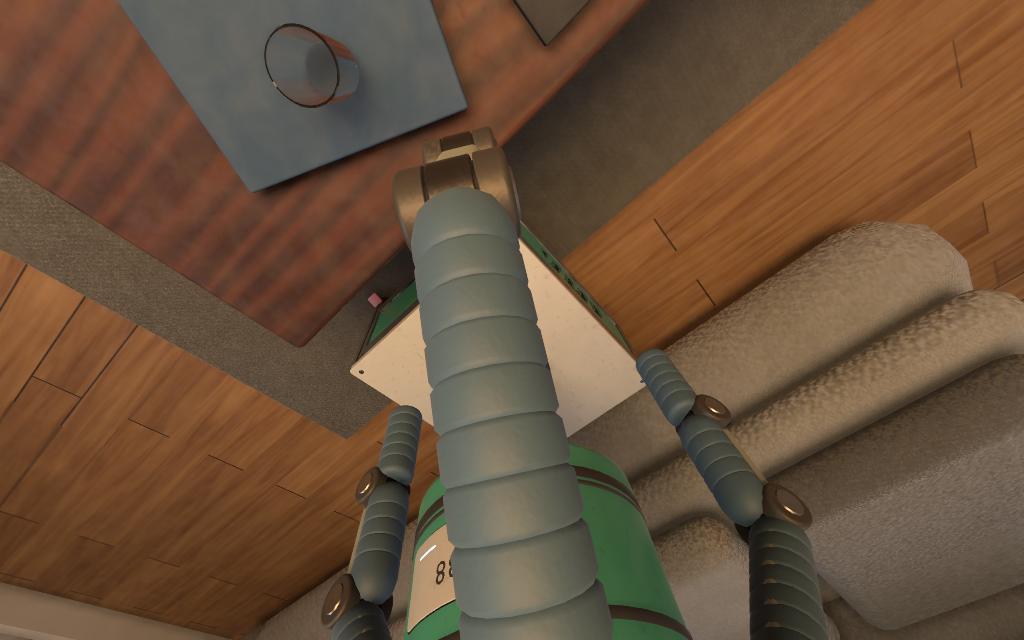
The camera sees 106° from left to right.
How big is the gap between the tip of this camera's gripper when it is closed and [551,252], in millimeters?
866

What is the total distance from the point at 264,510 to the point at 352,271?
1.472m

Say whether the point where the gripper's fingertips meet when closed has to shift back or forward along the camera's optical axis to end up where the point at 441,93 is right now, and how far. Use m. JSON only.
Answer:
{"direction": "forward", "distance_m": 0.315}

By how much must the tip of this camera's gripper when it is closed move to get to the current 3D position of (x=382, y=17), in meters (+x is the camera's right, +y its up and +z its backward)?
(-0.149, 0.351, -0.271)

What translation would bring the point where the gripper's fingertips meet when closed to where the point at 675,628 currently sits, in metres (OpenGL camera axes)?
(0.166, -0.309, -0.220)

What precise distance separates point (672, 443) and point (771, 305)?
45.7 centimetres

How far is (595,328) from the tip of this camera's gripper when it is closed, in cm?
71.7

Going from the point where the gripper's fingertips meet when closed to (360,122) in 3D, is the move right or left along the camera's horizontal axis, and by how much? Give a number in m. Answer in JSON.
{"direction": "left", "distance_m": 0.194}

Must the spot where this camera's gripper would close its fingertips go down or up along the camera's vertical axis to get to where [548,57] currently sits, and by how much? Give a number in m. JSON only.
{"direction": "up", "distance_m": 0.343}

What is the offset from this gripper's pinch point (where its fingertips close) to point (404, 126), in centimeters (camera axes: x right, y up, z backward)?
(-14.0, 25.5, -33.1)

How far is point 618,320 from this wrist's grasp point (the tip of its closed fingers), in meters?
1.127

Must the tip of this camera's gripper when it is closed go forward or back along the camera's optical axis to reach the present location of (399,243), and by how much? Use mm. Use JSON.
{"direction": "forward", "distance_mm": 439}

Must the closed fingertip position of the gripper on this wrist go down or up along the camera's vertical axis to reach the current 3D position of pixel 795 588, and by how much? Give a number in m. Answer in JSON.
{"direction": "down", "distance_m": 0.063}

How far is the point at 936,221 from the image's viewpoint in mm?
1169

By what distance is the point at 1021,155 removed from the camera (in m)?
1.085

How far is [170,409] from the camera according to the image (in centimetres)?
127.3

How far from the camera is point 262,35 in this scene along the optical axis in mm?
446

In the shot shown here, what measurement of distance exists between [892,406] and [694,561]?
55.6 cm

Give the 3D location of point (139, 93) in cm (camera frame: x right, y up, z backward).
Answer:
(-46.3, 28.2, -48.5)

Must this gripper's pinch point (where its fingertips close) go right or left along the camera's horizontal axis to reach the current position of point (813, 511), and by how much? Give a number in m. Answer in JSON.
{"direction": "right", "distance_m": 0.642}
